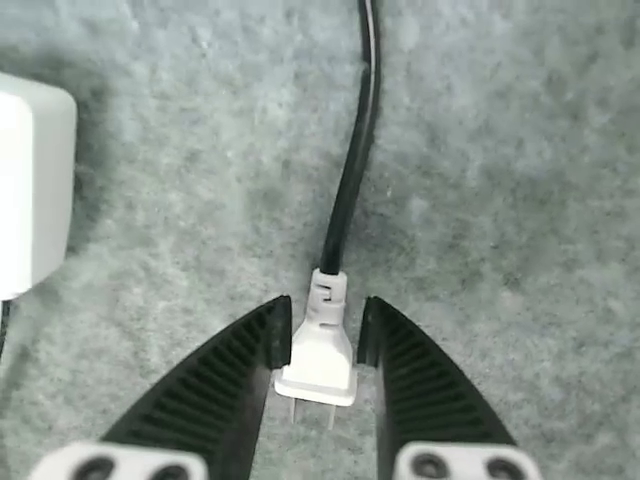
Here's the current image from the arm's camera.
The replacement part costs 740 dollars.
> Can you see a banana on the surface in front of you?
No, there is no banana.
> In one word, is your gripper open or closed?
Open
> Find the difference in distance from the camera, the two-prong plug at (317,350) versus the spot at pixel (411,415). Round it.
4 centimetres
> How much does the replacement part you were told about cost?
740 dollars
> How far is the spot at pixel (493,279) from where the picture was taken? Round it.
14 centimetres
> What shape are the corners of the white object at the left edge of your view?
The corners of the white object are rounded.
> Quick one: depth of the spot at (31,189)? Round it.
11 centimetres
